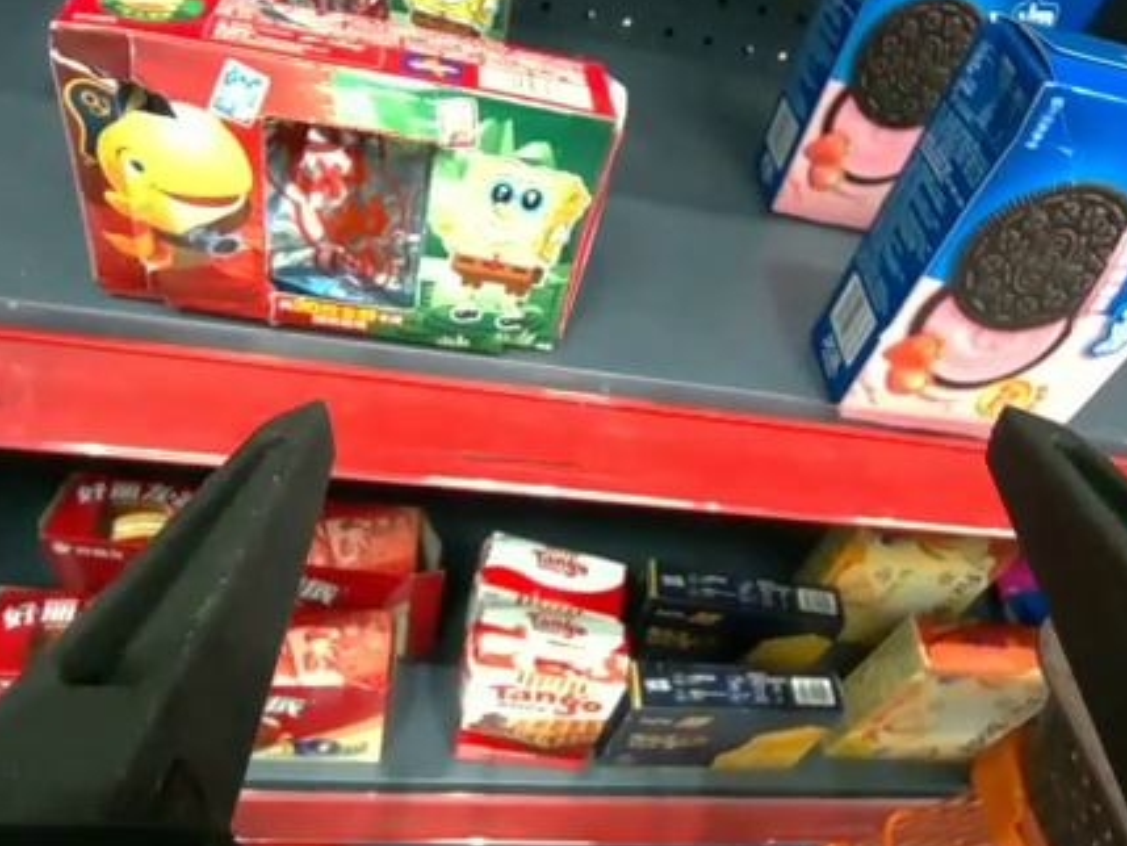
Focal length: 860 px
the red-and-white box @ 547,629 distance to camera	557 mm
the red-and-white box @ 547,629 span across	107 mm
